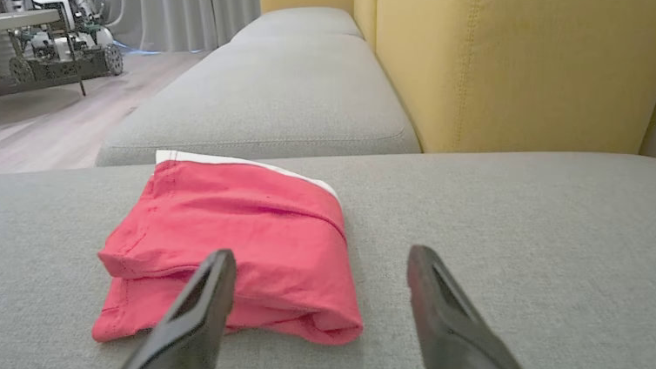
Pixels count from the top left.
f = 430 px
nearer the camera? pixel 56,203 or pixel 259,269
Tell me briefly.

Pixel 259,269, it seems.

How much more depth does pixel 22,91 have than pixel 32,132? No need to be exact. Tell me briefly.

It's 593 mm farther away.

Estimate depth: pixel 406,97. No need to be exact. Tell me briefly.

Maybe 910 mm.

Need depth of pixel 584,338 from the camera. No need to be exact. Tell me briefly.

Looks like 252 mm.

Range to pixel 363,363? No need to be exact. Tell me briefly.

Estimated at 238 mm.

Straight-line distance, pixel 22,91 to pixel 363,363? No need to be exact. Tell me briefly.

The distance is about 3017 mm.

